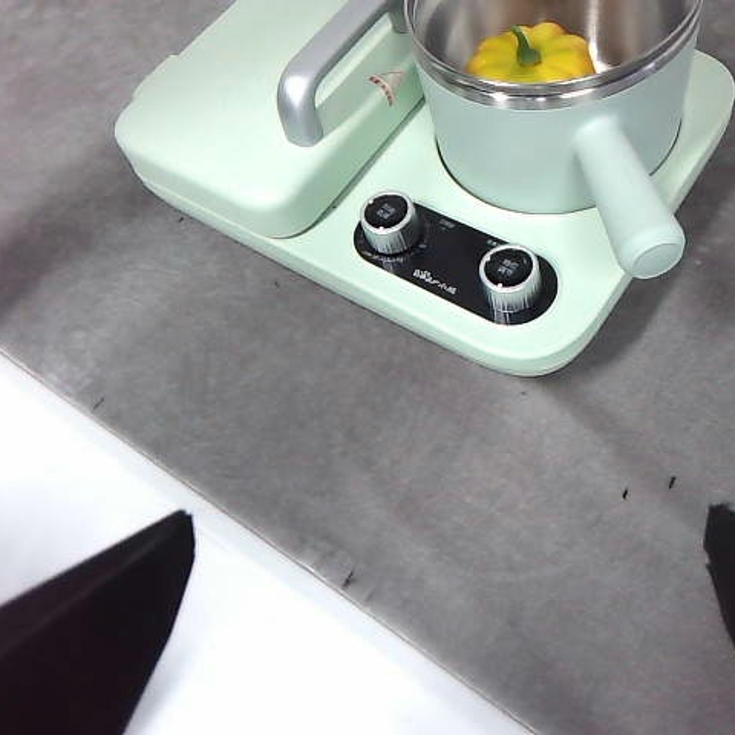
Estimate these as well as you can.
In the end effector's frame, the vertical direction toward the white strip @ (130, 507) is down.
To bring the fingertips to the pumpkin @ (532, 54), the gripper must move 4.7 centimeters to the right, 9.5 centimeters up and 33.0 centimeters forward.
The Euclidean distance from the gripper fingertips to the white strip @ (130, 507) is 36.6 centimeters.
